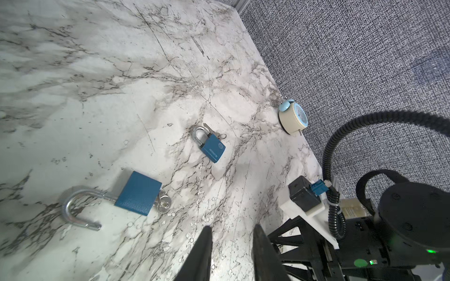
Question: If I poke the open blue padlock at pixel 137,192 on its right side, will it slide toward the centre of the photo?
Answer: no

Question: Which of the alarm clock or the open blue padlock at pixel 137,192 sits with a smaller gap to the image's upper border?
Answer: the alarm clock

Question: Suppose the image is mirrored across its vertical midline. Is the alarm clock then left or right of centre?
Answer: left

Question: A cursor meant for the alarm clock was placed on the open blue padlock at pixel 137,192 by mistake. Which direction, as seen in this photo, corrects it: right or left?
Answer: right

